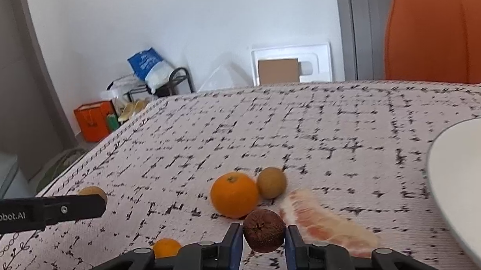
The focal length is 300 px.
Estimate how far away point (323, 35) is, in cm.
153.9
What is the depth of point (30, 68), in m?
1.899
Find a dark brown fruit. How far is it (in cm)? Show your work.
Position in the image: (264, 230)
Edge pixels: (260, 252), (266, 209)
Size in the image = sqrt((266 - 260)**2 + (252 - 209)**2) = 43 px
Physical size ~ 2.0 cm
Depth = focal length * physical size / size in the image = 300 * 2.0 / 43 = 14.0 cm
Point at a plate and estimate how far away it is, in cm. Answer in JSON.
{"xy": [466, 176], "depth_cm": 20.6}
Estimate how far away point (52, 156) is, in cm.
225.6
